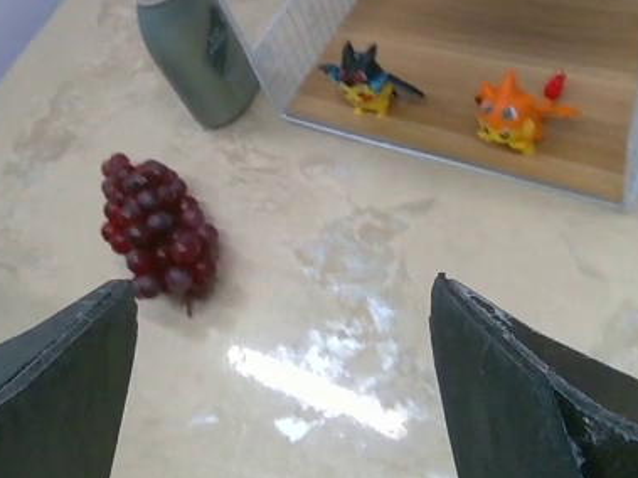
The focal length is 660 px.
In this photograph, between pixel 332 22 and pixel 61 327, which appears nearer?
pixel 61 327

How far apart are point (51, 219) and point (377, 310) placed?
344 mm

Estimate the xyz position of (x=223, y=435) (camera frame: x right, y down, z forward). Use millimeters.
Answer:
(-68, 138, 471)

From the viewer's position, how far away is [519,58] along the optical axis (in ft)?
1.764

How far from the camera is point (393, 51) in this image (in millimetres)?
584

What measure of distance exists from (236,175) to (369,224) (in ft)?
0.453

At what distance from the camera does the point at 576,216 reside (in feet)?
1.546

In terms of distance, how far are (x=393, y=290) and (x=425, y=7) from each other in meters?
0.276

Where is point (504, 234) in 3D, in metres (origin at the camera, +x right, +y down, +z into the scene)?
(0.132, -0.003, 0.481)

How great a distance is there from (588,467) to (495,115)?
0.404 m

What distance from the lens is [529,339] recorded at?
0.107 m

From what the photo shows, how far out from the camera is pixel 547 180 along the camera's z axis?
0.477 meters

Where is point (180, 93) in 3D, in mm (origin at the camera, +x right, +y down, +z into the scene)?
(-124, -131, 585)

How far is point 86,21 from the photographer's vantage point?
0.785m

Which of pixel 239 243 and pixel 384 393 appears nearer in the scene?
pixel 384 393

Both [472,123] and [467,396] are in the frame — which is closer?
[467,396]

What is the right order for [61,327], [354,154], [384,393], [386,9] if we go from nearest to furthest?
[61,327] → [384,393] → [354,154] → [386,9]

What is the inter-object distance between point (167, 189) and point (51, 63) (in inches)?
13.58

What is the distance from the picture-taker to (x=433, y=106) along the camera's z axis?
1.768 ft

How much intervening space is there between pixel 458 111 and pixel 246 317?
0.233 meters

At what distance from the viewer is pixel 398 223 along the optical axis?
512mm

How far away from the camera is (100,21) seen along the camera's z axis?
2.544 ft

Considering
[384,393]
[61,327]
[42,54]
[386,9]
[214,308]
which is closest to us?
[61,327]
